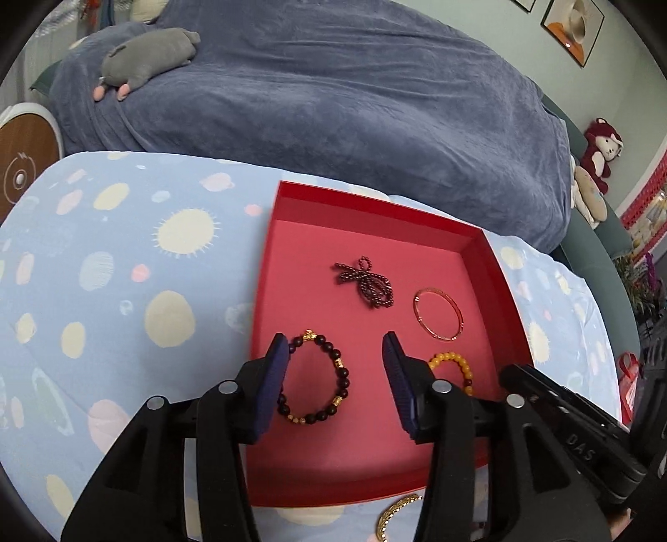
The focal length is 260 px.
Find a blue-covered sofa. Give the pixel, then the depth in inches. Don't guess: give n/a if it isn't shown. [334, 84], 28.6 in
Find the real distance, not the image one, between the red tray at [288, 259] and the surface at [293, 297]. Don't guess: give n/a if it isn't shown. 1.5 in
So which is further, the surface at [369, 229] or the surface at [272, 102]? The surface at [272, 102]
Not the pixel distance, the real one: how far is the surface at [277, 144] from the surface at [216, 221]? 19.3 in
